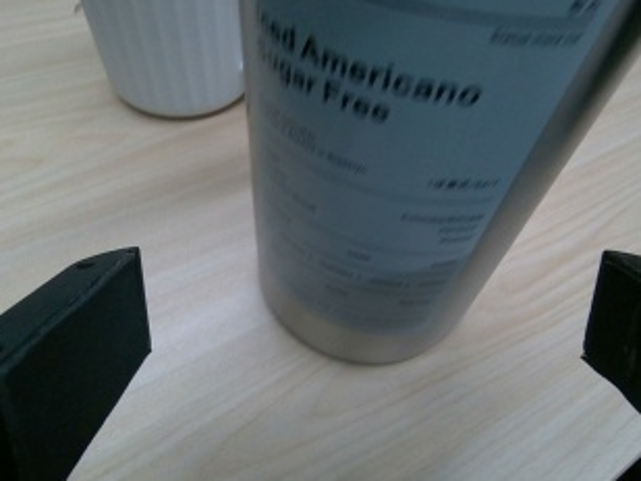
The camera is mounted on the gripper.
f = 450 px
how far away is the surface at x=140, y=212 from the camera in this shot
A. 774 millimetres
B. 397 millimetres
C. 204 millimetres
C.
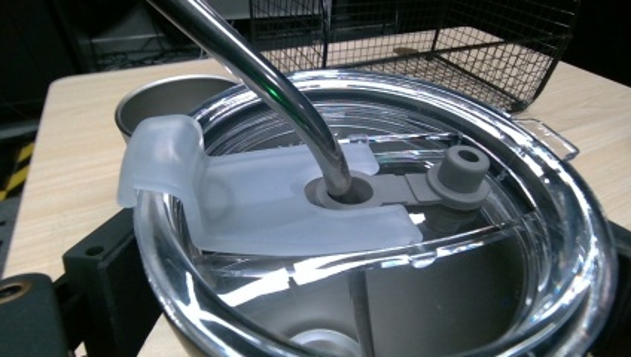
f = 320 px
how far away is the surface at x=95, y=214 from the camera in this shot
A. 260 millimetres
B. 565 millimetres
A.
